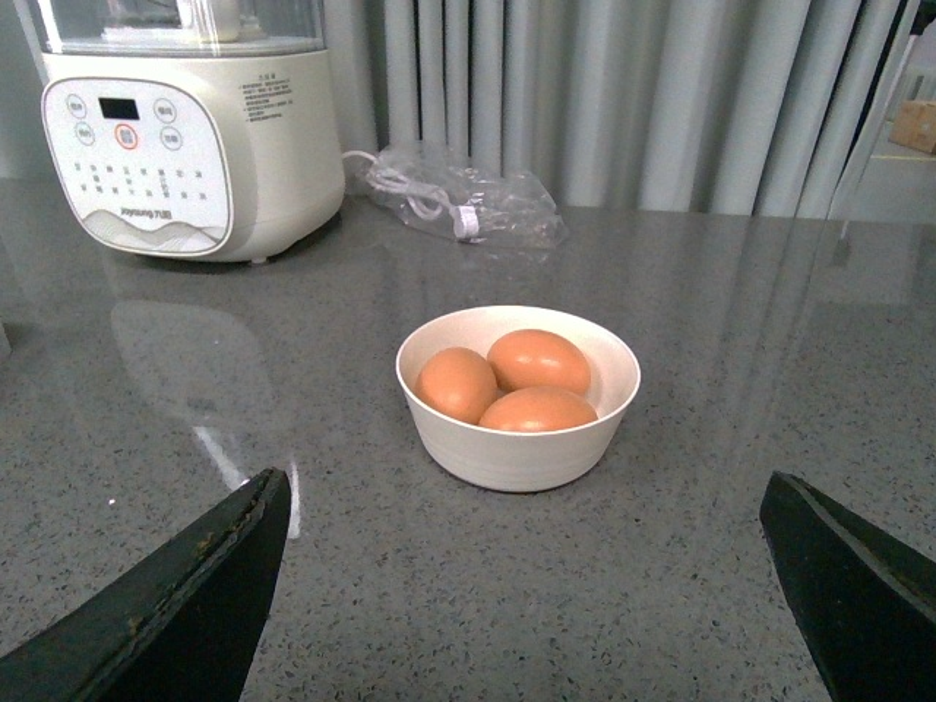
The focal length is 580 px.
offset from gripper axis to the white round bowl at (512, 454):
0.010 m right; 0.090 m down
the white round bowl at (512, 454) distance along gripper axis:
0.119 m
